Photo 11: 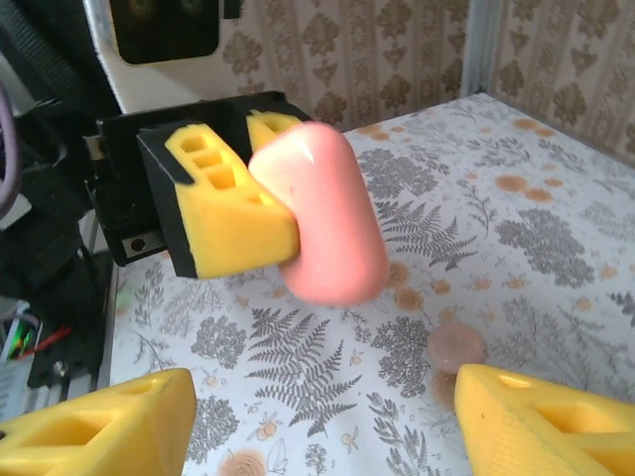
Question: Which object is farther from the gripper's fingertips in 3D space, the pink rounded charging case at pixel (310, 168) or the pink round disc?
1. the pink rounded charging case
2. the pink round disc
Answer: 2.

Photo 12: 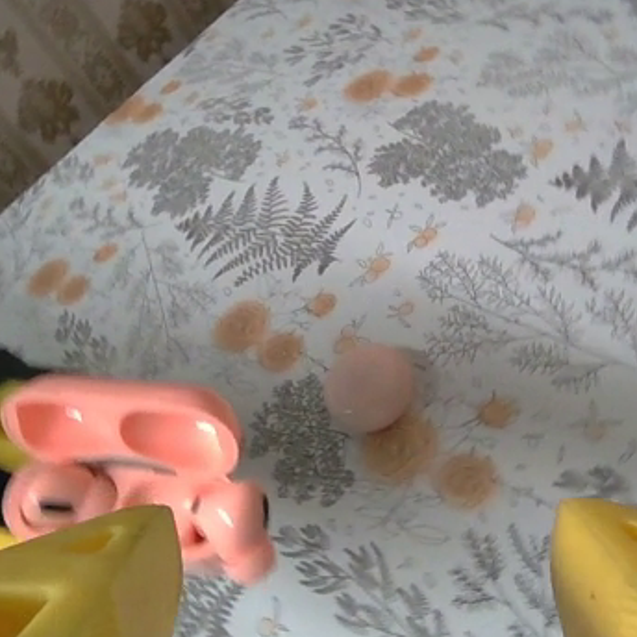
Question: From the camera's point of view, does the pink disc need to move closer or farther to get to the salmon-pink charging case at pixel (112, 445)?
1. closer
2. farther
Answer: 1.

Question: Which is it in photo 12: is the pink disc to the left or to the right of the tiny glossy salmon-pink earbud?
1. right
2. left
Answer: 1.

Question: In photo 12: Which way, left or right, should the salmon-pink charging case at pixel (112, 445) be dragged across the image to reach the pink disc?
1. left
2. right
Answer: 2.

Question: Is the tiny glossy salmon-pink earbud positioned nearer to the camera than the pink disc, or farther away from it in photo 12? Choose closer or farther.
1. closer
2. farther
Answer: 1.

